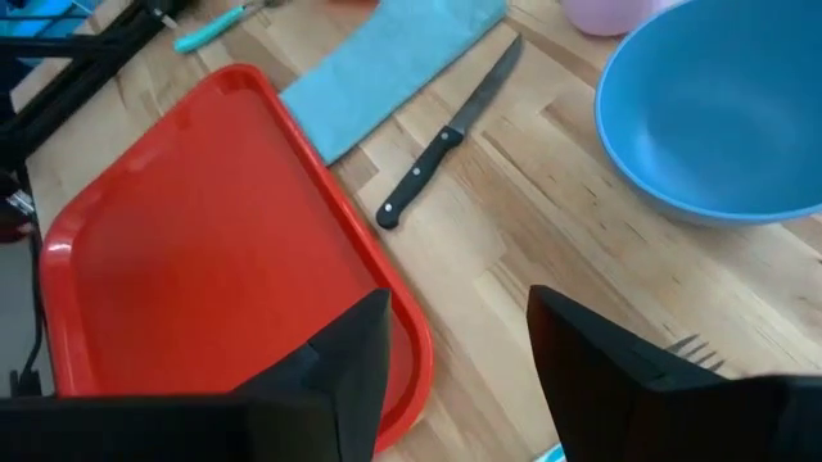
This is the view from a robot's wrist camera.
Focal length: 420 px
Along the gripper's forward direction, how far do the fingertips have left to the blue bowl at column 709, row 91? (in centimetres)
About 20.8 centimetres.
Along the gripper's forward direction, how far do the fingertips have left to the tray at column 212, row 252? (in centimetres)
About 29.4 centimetres.
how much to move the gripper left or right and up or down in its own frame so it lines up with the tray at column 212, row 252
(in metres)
0.222 metres left / 0.112 metres down.
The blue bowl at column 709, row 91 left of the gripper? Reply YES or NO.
NO.
